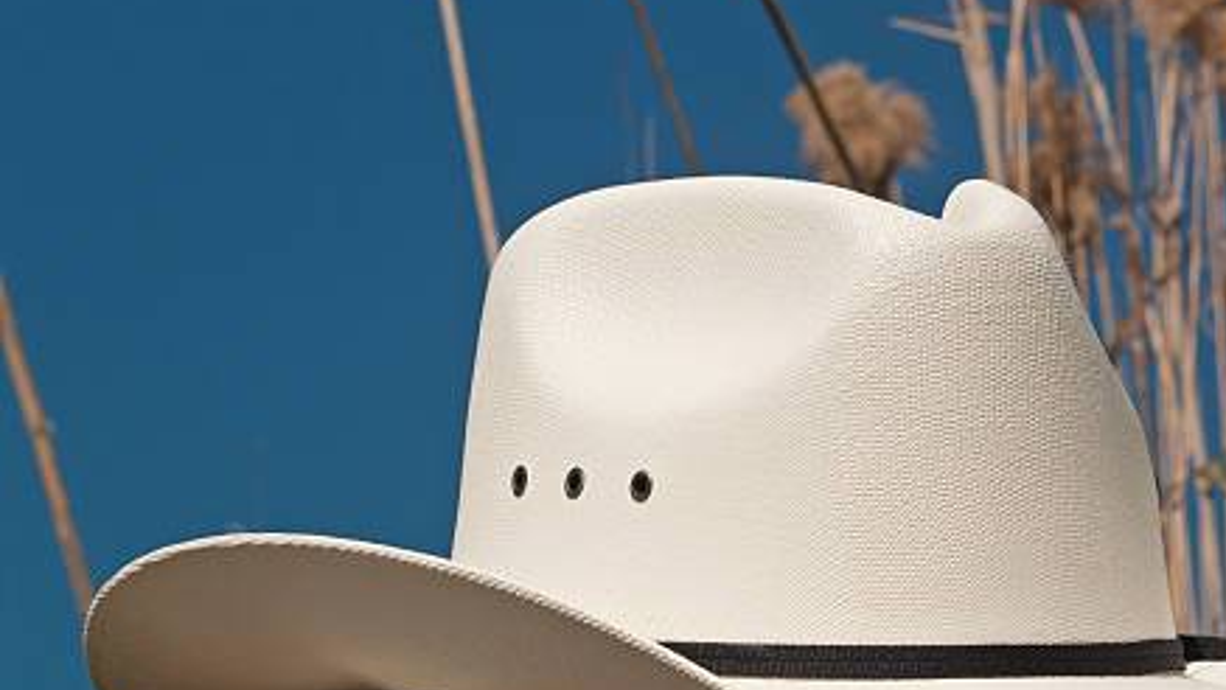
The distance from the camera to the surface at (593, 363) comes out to 1109 mm.
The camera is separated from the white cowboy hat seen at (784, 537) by 1075 mm.
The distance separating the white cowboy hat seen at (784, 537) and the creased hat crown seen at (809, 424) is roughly 30 mm.
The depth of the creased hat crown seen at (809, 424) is 1082 mm.
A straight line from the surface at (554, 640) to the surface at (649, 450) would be 74 mm long.
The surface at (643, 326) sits 1121 mm from the camera.
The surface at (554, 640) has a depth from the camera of 1034 mm.
